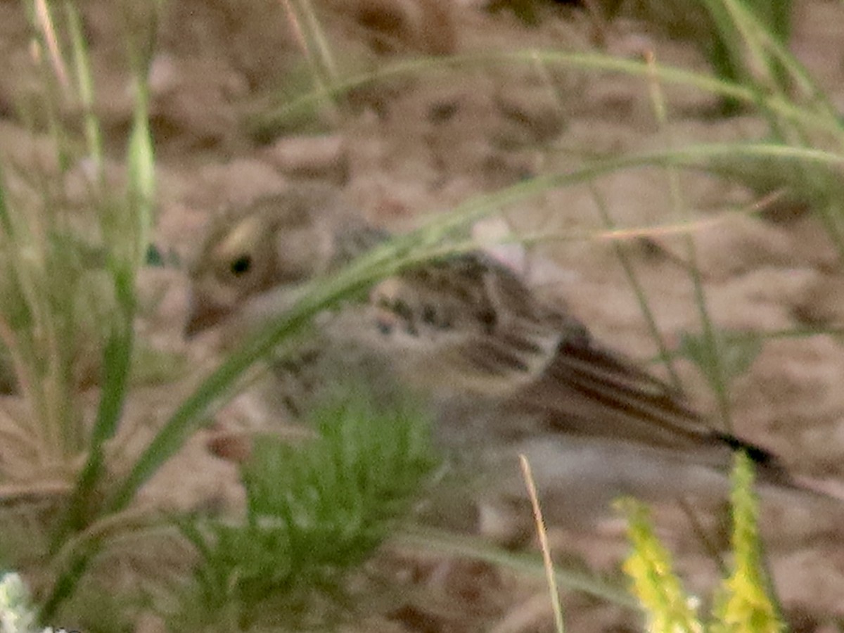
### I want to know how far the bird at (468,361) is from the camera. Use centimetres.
36.8 centimetres.

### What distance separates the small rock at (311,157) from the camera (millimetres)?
486 millimetres.

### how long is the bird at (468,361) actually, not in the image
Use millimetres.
127 millimetres.

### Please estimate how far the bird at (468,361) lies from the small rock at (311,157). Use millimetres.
134 millimetres.

